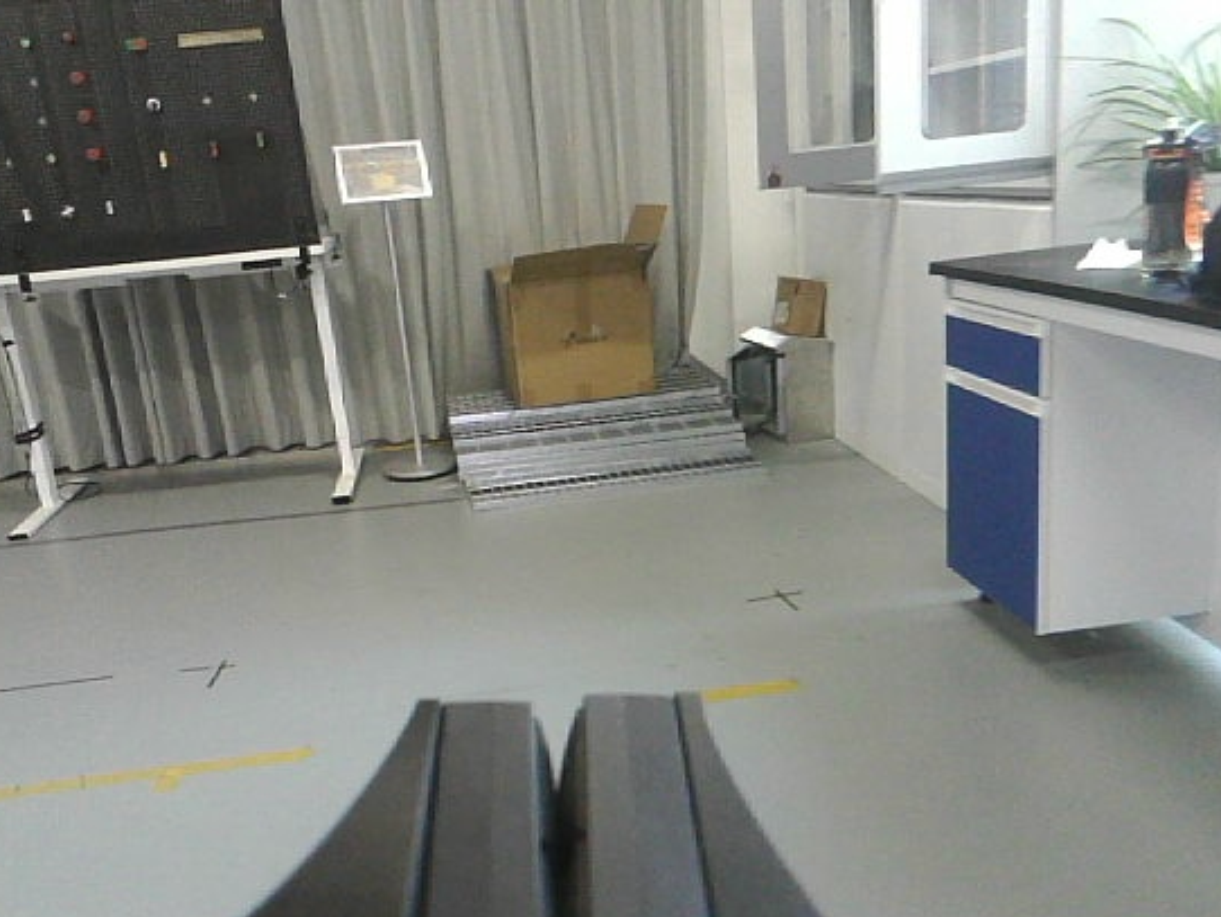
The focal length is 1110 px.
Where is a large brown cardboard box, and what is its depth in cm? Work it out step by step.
Pixel: (573, 305)
Opposite edges: (579, 249), (598, 397)
Size in the image = sqrt((598 - 579)^2 + (397 - 249)^2) = 149 px
True size: about 52.0 cm
Depth = focal length * true size / size in the image = 1110 * 52.0 / 149 = 387.4 cm
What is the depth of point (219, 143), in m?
3.414
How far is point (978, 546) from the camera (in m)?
2.339
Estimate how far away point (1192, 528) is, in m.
2.087
